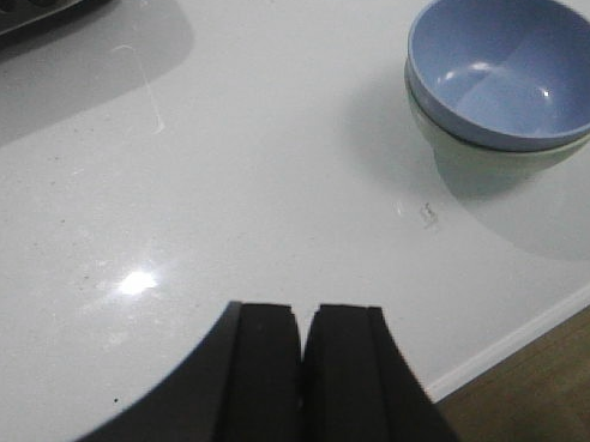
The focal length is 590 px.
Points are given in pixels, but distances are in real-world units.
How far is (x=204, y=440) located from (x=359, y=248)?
324 mm

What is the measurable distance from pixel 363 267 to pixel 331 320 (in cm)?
28.0

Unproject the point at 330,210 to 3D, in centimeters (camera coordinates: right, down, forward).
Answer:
(2.5, -0.8, 40.9)

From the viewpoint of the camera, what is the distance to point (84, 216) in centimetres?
42.7

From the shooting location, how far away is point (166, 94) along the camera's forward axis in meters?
0.48

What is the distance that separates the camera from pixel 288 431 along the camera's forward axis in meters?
0.08

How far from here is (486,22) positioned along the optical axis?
42.0 centimetres

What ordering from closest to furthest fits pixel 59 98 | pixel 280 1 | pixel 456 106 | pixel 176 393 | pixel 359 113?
1. pixel 176 393
2. pixel 456 106
3. pixel 359 113
4. pixel 59 98
5. pixel 280 1

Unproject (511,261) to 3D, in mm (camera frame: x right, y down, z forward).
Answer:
(139, 26, 377)

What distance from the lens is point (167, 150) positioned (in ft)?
1.48

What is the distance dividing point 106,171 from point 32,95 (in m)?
0.11

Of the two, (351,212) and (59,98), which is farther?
(59,98)

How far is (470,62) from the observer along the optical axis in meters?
0.43

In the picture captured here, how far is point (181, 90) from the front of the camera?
483mm

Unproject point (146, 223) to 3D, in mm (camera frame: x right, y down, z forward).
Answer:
(-105, 2, 419)

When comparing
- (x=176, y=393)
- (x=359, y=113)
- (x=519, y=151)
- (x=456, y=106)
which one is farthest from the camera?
(x=359, y=113)

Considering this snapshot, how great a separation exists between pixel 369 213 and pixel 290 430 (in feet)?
1.09

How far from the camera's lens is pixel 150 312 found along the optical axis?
0.38m

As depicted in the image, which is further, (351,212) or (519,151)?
(351,212)

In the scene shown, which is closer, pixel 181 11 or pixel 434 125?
pixel 434 125

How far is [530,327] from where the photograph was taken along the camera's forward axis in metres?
0.35

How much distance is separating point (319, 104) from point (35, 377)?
275mm

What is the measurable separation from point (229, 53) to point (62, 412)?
1.005 feet
